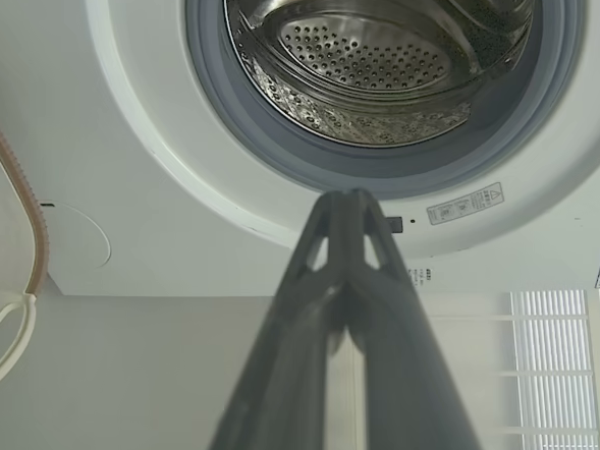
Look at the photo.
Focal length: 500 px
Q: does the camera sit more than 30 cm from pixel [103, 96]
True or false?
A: True
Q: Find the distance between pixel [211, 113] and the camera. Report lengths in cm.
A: About 50.4 cm.
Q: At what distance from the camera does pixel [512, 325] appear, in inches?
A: Looks like 78.1 in.
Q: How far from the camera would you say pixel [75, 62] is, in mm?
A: 470 mm, roughly.
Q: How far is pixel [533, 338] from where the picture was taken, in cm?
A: Pixel [533, 338] sits about 191.7 cm away.
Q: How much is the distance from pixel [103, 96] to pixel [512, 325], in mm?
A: Close to 1897 mm.
